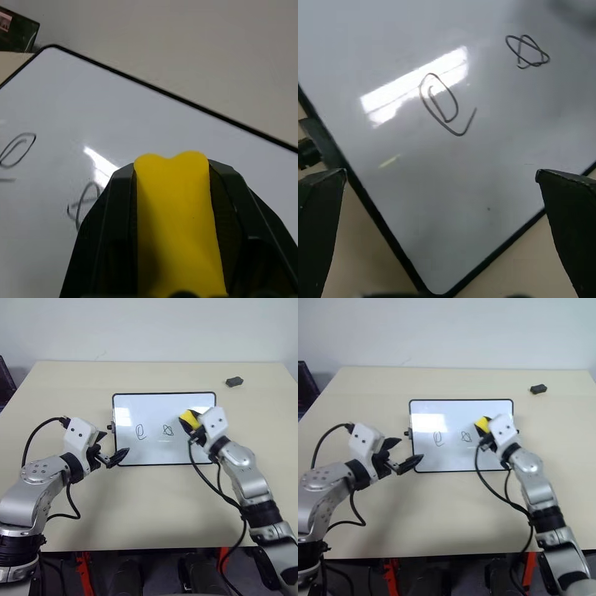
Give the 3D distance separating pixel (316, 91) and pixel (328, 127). Straight-line distance, pixel (316, 91) to pixel (328, 127): 1.8 cm.
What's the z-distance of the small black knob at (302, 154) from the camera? The estimated depth of the small black knob at (302, 154) from the camera is 12.8 cm.
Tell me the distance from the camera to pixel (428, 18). The depth at pixel (428, 18) is 17.0 cm.
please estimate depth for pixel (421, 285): The distance from the camera to pixel (421, 285) is 14.5 cm.
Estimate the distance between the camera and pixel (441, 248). The z-distance from the camera to pixel (441, 248) is 15.2 cm.
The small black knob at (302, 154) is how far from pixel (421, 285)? Measured point to point, pixel (421, 285) and the small black knob at (302, 154) are 8.7 cm apart.
